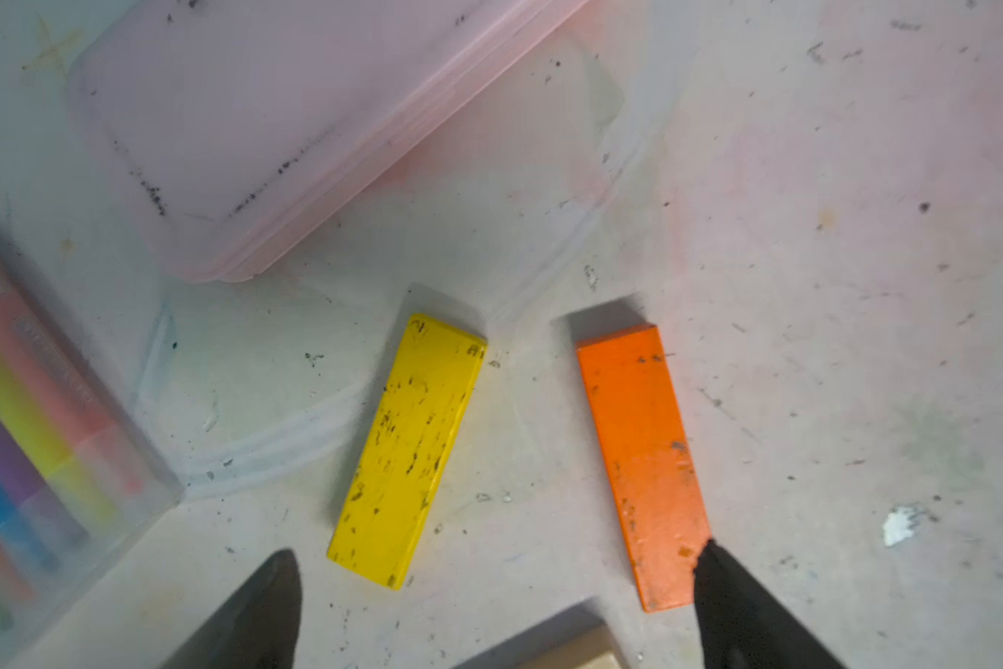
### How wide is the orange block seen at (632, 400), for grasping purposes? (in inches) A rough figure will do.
1 in

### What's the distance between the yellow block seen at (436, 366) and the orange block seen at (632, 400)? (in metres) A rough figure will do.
0.07 m

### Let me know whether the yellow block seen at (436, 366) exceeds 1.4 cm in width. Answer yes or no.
yes

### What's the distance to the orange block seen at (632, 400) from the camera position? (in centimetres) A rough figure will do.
17 cm

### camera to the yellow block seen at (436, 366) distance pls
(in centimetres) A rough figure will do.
17 cm

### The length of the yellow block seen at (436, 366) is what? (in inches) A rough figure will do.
4 in

